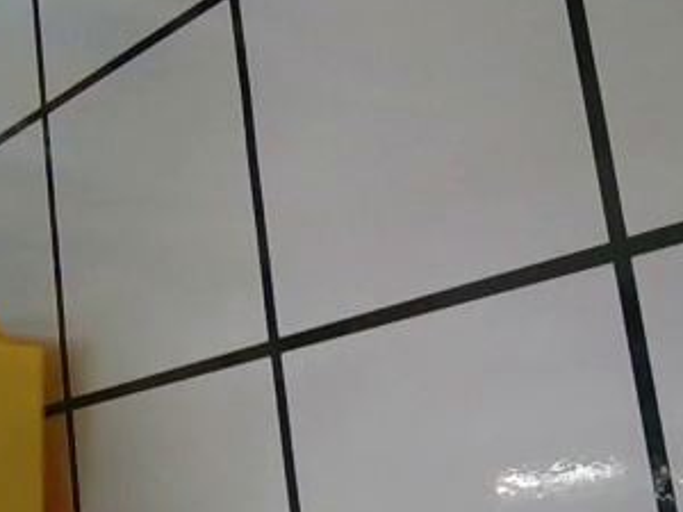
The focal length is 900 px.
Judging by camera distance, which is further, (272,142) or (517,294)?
(272,142)

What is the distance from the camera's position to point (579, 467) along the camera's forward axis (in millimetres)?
170

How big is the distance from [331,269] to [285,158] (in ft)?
0.111

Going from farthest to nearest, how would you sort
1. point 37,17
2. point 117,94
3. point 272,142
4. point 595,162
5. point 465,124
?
point 37,17 → point 117,94 → point 272,142 → point 465,124 → point 595,162

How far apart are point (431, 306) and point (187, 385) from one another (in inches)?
3.50

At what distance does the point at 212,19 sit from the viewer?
0.262m

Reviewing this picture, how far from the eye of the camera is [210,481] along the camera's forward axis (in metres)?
0.248

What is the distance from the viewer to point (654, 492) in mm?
158

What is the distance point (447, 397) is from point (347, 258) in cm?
4.4

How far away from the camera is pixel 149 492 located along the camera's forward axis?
0.876 feet

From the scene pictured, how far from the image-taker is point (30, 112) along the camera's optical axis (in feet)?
1.082

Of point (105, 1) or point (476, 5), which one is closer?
point (476, 5)

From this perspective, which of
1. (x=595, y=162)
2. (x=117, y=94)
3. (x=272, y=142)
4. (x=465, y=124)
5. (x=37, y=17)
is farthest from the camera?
(x=37, y=17)

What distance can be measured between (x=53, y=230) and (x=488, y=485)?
188 millimetres

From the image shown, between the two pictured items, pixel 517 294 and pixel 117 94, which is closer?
pixel 517 294

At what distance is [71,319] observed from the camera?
0.992 ft

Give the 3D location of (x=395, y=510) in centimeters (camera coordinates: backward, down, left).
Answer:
(-20.2, 5.8, -1.2)

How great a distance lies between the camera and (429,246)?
0.201m

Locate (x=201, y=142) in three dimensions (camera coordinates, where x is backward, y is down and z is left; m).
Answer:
(-0.262, -0.031, 0.038)

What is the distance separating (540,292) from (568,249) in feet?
0.035

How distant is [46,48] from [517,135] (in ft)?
0.648

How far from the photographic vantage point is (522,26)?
0.188 m

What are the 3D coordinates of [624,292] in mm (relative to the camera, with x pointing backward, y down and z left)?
(-166, 7, -54)
